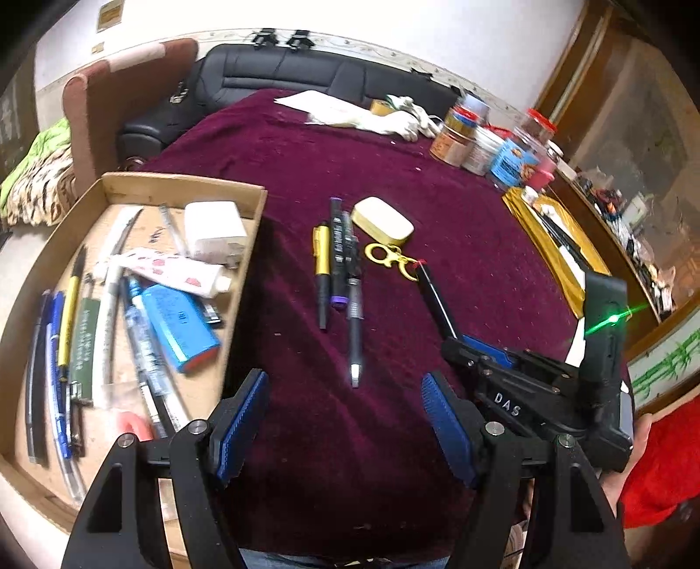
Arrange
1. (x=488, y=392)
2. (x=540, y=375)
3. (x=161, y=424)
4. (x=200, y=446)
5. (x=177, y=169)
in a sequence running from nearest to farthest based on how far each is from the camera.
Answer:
(x=200, y=446) < (x=161, y=424) < (x=488, y=392) < (x=540, y=375) < (x=177, y=169)

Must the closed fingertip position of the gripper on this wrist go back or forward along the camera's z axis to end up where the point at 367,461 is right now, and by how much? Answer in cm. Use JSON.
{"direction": "forward", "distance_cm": 2.8}

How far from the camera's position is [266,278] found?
8.46 inches

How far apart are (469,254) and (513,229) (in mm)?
204

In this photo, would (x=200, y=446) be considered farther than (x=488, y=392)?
No

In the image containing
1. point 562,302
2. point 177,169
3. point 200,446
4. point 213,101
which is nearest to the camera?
point 200,446

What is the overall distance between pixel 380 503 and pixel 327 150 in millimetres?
460

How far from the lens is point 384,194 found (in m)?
0.355

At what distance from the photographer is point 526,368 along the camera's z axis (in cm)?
18.5

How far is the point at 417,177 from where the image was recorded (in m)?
0.421

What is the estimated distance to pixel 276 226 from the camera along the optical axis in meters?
0.257

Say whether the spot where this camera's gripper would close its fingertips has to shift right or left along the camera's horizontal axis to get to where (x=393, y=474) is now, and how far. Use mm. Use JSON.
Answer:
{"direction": "right", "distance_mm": 33}

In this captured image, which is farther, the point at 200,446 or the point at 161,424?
the point at 161,424

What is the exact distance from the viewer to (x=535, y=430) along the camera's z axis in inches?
4.28

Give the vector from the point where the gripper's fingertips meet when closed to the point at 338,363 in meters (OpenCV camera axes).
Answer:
(-0.005, 0.011, 0.063)

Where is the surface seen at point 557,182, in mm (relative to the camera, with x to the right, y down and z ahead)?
(1113, -628, 983)

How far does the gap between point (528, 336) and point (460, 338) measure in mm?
139

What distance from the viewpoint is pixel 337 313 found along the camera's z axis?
216mm

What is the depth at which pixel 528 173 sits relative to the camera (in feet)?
1.540

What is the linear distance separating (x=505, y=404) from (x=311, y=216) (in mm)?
253

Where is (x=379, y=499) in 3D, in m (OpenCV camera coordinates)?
(0.022, 0.132, 0.143)

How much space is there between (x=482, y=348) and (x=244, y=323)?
0.638ft

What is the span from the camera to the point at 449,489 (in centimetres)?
15.7

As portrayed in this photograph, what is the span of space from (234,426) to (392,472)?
5.23 inches

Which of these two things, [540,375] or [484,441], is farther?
[540,375]

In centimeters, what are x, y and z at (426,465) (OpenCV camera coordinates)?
(6.0, 12.1, 16.5)

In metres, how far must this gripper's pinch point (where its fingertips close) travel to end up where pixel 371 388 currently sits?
0.070
